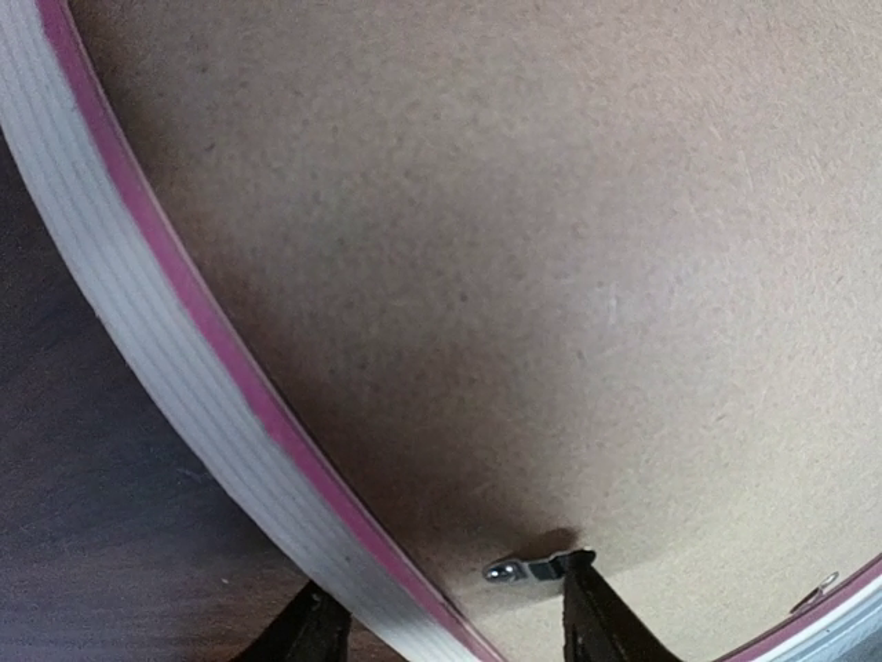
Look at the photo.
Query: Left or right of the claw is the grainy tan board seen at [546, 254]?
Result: Right.
